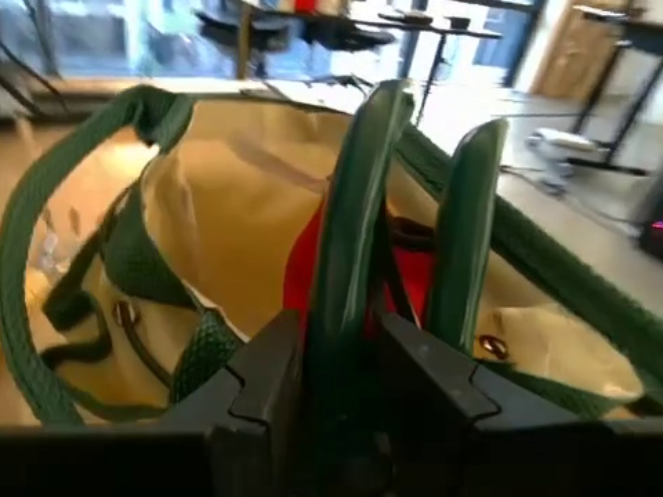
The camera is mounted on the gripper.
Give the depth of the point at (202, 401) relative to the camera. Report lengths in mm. 62 mm
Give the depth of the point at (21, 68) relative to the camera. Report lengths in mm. 473 mm
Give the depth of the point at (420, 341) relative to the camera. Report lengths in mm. 87 mm
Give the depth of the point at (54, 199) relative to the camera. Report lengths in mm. 352 mm
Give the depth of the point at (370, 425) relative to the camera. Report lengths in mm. 96 mm
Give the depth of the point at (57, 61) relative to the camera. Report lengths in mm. 2944 mm
